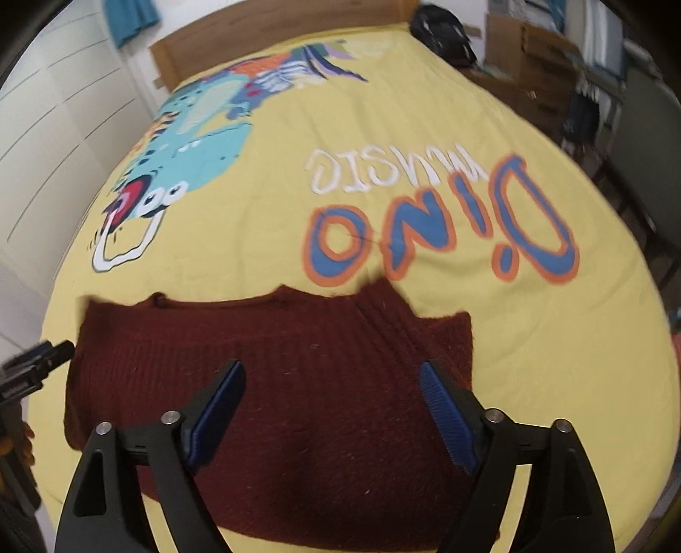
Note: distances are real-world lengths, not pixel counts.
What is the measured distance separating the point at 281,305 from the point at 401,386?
133 mm

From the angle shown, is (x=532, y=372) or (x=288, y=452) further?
(x=532, y=372)

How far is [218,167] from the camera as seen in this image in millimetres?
442

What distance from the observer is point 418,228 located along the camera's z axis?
28.2cm

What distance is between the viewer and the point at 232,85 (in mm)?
787

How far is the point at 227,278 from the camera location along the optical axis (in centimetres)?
29.1

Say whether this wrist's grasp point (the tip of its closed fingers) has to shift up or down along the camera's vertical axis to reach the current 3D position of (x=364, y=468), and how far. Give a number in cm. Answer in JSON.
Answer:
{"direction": "down", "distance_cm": 8.5}

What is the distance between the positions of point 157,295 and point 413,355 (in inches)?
11.68

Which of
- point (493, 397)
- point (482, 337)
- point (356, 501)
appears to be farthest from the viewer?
point (482, 337)

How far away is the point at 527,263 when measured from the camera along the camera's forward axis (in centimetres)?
22.9

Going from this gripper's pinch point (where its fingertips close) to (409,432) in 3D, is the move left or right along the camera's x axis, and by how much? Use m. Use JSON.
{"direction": "right", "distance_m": 0.051}

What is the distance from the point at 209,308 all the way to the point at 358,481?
0.745ft

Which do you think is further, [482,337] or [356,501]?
[482,337]

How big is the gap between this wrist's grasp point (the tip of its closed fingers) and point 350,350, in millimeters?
84

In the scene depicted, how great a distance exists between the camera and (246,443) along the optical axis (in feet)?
0.548

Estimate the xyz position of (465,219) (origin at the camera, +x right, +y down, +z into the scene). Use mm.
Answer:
(154, -85, 279)

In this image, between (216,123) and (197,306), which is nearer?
(197,306)

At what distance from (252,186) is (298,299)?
0.237 m

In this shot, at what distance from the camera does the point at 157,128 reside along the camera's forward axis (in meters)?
0.755

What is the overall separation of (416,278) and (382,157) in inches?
8.86

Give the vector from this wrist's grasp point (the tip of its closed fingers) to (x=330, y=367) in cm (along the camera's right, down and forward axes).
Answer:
(-0.5, 2.6, 7.6)

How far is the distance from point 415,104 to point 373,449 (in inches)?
25.62

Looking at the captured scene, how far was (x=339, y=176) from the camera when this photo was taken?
35.1 centimetres

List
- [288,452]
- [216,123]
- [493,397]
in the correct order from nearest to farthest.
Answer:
[288,452]
[493,397]
[216,123]

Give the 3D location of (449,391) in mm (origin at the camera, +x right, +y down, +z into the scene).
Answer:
(42, 37, 86)

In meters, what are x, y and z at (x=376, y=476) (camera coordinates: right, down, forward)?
(0.028, 0.126, 0.144)

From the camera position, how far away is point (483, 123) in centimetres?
41.0
